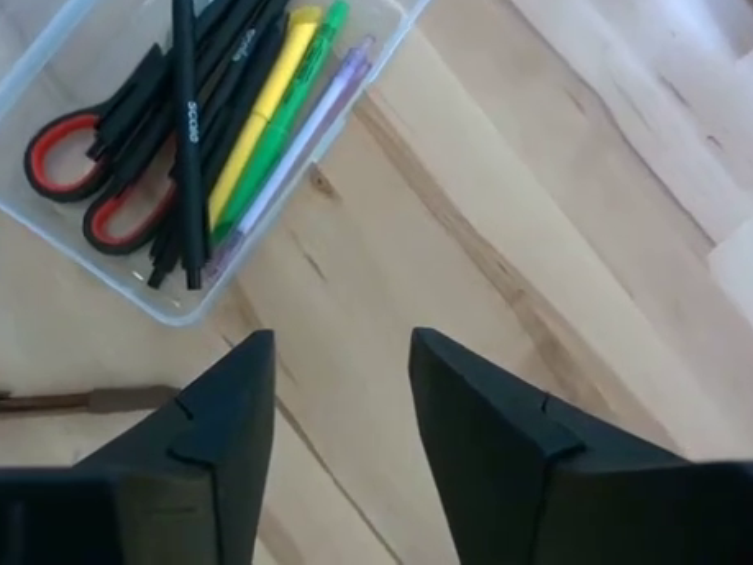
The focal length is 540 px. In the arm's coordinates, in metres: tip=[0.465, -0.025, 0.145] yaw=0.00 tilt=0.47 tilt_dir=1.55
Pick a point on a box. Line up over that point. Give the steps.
Box: pixel (163, 296)
Spot straight below the gripper: (321, 343)
Gap right in the picture: about -0.077 m
Gap up in the picture: about 0.022 m
Picture right, in the arm's axes = (cos(yaw), sin(yaw)) = (cos(0.00), sin(0.00)) = (1.000, 0.000)
Picture up, in the arm's axes = (-sin(yaw), cos(yaw)) = (0.000, 1.000)
Move = gap right * picture right + gap up * picture up = -0.077 * (1.000, 0.000) + 0.022 * (0.000, 1.000) = (-0.077, 0.022) m
New position = tip + move = (0.465, -0.025) + (-0.077, 0.022) = (0.388, -0.003) m
Length of the move = sqrt((-0.077)^2 + 0.022^2) = 0.080 m
Lined up to begin with (within 0.02 m)? 0.080 >= 0.02, so no
